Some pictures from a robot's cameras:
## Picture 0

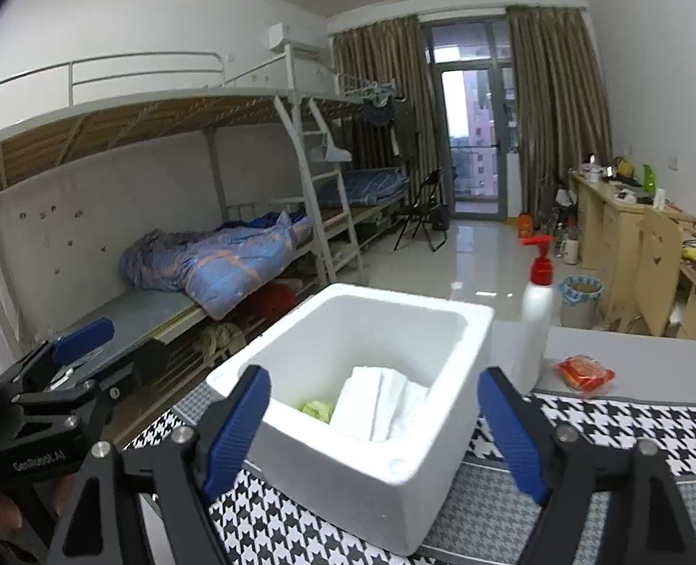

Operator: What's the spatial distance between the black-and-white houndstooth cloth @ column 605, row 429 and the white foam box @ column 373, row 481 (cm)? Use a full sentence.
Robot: The segment joining the black-and-white houndstooth cloth @ column 605, row 429 and the white foam box @ column 373, row 481 has a length of 32 centimetres.
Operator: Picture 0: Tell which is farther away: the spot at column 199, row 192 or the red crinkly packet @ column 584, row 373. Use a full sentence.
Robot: Comparing how far the spot at column 199, row 192 and the red crinkly packet @ column 584, row 373 are from the camera, the farther is the spot at column 199, row 192.
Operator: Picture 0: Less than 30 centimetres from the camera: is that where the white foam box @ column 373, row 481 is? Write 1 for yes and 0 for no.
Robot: 1
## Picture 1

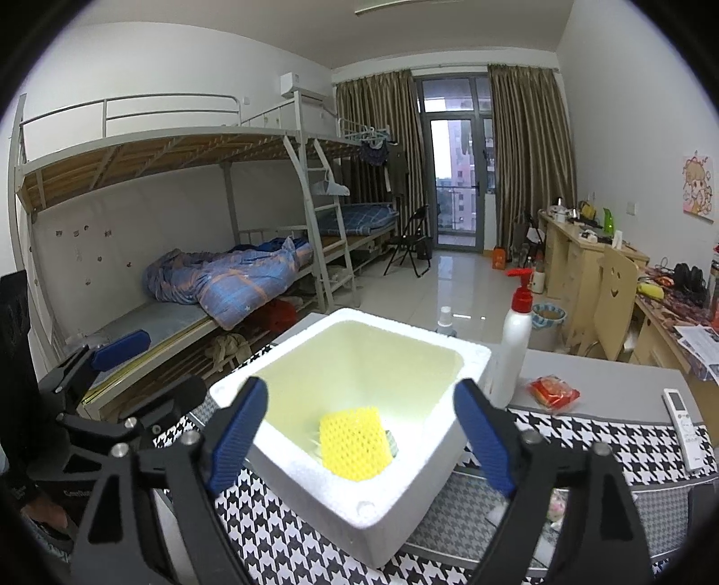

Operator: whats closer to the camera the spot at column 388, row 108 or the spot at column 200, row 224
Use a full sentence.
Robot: Comparing the spot at column 388, row 108 and the spot at column 200, row 224, the smaller distance from the camera belongs to the spot at column 200, row 224.
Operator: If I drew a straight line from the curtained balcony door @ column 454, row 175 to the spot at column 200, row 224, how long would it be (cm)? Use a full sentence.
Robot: The actual distance between the curtained balcony door @ column 454, row 175 and the spot at column 200, row 224 is close to 325 centimetres.
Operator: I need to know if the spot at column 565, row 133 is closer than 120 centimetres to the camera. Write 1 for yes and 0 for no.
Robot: 0
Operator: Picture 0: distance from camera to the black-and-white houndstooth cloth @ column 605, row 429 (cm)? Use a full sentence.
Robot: Looking through the camera, the black-and-white houndstooth cloth @ column 605, row 429 is about 25 centimetres away.
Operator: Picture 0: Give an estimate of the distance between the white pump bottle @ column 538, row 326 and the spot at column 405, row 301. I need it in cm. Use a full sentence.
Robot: A straight line from the white pump bottle @ column 538, row 326 to the spot at column 405, row 301 would be 16 centimetres long.
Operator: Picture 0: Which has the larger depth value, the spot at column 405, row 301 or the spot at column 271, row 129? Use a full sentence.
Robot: Comparing the spot at column 271, row 129 and the spot at column 405, row 301, the more distant object is the spot at column 271, row 129.
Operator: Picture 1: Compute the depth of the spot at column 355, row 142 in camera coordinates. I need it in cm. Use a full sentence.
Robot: The estimated depth of the spot at column 355, row 142 from the camera is 248 centimetres.
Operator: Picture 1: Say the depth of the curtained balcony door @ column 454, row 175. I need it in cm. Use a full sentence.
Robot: Relative to the camera, the curtained balcony door @ column 454, row 175 sits at a depth of 340 centimetres.
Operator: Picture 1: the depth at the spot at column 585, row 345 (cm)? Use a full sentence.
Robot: The distance between the lens and the spot at column 585, row 345 is 113 centimetres.
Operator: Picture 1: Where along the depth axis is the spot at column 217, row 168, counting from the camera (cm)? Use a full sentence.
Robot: The spot at column 217, row 168 is at a depth of 214 centimetres.
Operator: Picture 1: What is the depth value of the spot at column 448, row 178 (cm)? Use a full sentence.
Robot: Seen from the camera, the spot at column 448, row 178 lies at a depth of 346 centimetres.
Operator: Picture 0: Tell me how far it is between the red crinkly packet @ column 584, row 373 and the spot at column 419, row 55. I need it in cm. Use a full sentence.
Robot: Between the red crinkly packet @ column 584, row 373 and the spot at column 419, row 55, the distance is 398 centimetres.
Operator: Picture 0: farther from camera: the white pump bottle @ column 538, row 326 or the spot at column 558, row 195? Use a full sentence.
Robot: Of the white pump bottle @ column 538, row 326 and the spot at column 558, row 195, the one farther from the camera is the spot at column 558, row 195.
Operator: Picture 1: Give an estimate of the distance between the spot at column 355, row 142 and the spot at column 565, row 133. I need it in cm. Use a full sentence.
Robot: The direct distance between the spot at column 355, row 142 and the spot at column 565, row 133 works out to 271 centimetres.
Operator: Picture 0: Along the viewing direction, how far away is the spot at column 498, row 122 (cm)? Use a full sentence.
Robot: The spot at column 498, row 122 has a depth from the camera of 311 centimetres.
